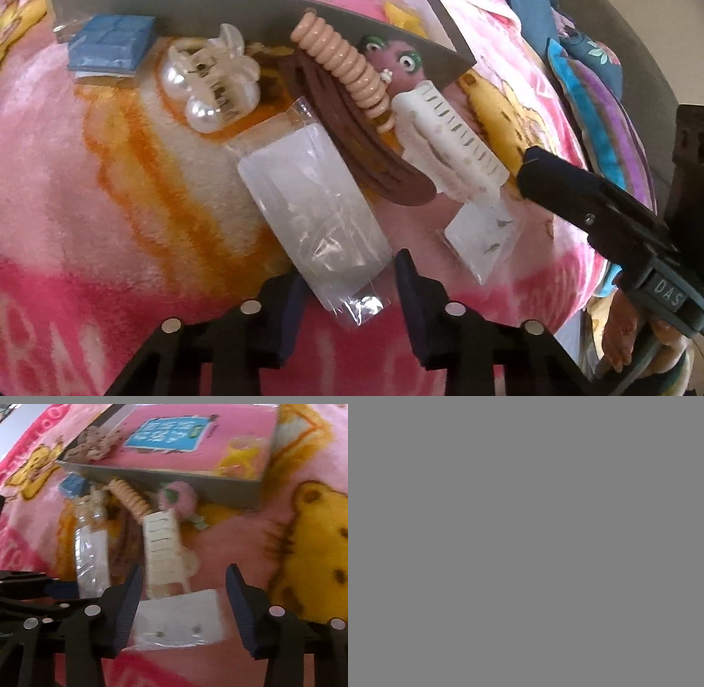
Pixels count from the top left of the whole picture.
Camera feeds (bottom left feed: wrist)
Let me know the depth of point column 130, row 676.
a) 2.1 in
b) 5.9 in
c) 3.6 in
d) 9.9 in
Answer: b
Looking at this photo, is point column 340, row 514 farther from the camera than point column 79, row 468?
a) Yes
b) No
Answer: b
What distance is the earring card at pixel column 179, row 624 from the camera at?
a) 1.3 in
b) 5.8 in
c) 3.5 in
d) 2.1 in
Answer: b
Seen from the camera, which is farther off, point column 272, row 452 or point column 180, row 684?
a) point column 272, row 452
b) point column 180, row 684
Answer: a
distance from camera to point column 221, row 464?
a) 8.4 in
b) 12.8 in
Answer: a
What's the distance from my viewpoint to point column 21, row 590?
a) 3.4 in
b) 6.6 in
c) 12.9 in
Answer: b
